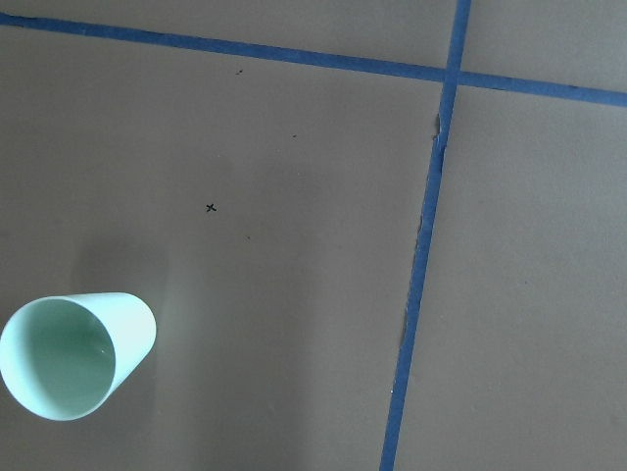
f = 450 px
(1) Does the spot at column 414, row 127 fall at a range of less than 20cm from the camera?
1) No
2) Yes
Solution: 1) No
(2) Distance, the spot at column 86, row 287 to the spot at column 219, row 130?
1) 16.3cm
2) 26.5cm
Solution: 1) 16.3cm
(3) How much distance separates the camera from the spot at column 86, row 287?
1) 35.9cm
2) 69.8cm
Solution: 1) 35.9cm
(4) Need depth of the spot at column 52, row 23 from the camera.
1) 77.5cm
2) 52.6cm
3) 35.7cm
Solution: 3) 35.7cm
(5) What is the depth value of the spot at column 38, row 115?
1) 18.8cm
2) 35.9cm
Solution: 2) 35.9cm
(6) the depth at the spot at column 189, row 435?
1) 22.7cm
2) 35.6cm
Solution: 2) 35.6cm
